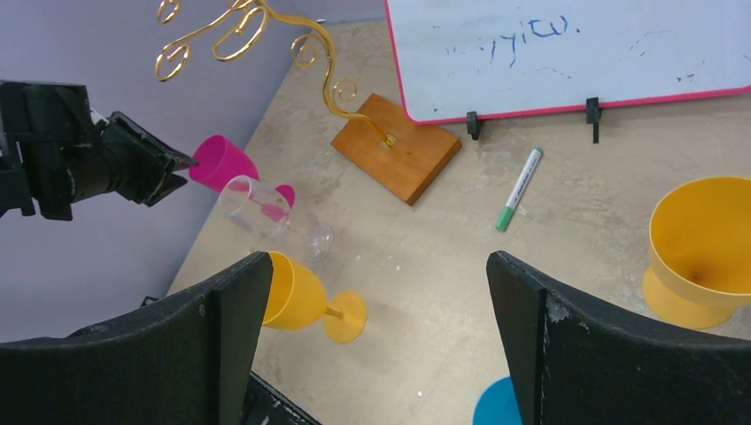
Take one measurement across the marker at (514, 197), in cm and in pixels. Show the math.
Actual size: about 12.3 cm
Endpoints: (499, 230), (539, 147)
Size in the image = sqrt((539 - 499)^2 + (230 - 147)^2) = 92 px
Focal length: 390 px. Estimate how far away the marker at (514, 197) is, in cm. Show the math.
Depth = focal length * actual size / size in the image = 390 * 12.3 / 92 = 52.1 cm
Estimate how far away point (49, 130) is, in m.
0.360
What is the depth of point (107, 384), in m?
0.061
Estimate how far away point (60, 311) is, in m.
0.679
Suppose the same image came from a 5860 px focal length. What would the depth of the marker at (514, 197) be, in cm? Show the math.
Depth = focal length * actual size / size in the image = 5860 * 12.3 / 92 = 783.5 cm
